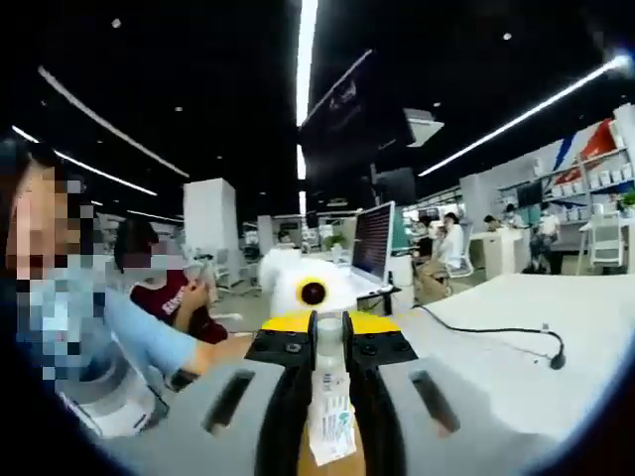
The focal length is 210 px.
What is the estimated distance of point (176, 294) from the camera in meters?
0.68

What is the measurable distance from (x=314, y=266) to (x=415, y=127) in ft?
11.32

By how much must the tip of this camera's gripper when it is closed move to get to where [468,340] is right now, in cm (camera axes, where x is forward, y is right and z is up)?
(21.2, 31.4, -21.9)

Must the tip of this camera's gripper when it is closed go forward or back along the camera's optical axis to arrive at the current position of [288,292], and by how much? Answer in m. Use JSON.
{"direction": "forward", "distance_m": 0.030}

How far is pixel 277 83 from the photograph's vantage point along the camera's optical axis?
221.8 cm

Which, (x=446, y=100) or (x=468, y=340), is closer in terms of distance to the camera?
(x=468, y=340)

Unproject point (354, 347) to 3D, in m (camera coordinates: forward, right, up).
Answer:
(0.073, 0.011, -0.051)

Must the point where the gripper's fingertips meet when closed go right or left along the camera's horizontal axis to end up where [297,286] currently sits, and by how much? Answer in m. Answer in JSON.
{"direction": "left", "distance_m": 0.034}

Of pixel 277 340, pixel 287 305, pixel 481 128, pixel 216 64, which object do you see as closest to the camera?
pixel 277 340

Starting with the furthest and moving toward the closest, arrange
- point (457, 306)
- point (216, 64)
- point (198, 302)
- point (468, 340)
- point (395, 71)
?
1. point (395, 71)
2. point (216, 64)
3. point (198, 302)
4. point (457, 306)
5. point (468, 340)

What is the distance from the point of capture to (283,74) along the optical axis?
207.7 cm

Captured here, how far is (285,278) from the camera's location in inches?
6.38

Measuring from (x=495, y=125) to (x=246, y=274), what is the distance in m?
6.21

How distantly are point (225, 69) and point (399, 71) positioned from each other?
6.947ft

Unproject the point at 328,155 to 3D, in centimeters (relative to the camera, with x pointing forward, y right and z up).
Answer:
(81.0, 1.0, 26.2)

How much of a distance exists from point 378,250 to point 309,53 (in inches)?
71.91

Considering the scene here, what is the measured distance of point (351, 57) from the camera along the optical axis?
184.1 centimetres

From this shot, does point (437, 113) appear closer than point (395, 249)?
No

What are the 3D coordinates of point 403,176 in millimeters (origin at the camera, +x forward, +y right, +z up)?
(1910, 743, 434)

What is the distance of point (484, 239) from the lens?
8.950ft

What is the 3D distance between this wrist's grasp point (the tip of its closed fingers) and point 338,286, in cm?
4.0

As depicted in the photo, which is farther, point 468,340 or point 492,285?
point 492,285

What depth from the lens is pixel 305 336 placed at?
0.08 m

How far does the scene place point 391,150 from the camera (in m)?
0.53

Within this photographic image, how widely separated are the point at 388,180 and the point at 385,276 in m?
1.55

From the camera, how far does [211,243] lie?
13.970ft

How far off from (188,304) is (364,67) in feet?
3.50
